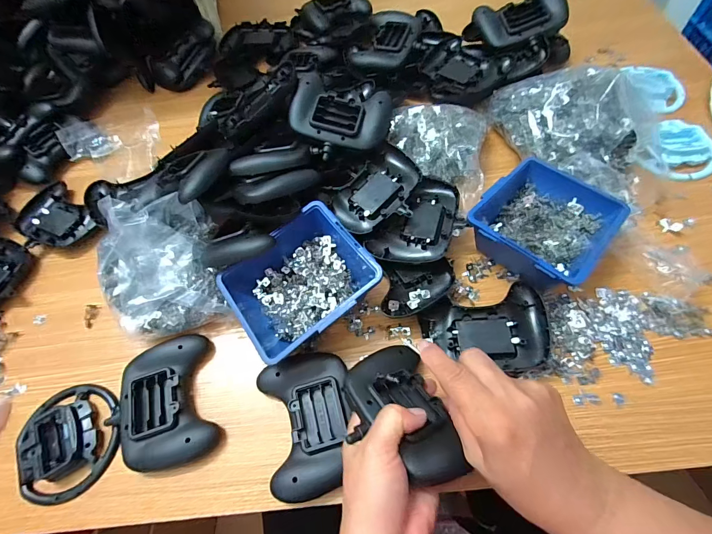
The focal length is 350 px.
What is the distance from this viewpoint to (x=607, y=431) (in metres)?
0.315

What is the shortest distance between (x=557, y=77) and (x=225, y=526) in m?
1.191

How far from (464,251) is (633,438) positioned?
23.0 centimetres

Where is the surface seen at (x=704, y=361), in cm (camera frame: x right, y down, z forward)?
(33.9, 9.2, 34.1)

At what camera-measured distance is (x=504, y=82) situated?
0.506 metres

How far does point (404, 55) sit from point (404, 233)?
11.92 inches

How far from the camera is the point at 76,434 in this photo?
334 mm

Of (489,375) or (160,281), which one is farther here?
(160,281)

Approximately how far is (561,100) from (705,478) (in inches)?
42.29

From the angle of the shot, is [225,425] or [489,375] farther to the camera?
[225,425]

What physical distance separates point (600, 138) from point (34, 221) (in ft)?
2.411

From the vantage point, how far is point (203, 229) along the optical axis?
42.6 cm

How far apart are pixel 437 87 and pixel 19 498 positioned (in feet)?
2.159

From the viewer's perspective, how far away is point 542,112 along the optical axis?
16.26 inches

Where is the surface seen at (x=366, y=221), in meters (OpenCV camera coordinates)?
(0.012, -0.053, 0.405)

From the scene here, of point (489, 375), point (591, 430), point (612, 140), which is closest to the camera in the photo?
point (489, 375)

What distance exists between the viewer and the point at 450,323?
36.5 centimetres

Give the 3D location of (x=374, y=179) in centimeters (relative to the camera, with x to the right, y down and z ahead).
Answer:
(2.2, -10.3, 41.5)

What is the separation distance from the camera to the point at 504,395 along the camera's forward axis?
22.3cm

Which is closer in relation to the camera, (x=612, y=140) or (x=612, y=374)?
(x=612, y=374)

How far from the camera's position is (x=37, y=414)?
0.357 metres

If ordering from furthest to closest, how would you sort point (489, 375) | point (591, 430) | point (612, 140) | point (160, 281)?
point (612, 140)
point (160, 281)
point (591, 430)
point (489, 375)

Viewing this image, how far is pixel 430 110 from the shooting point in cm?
44.9
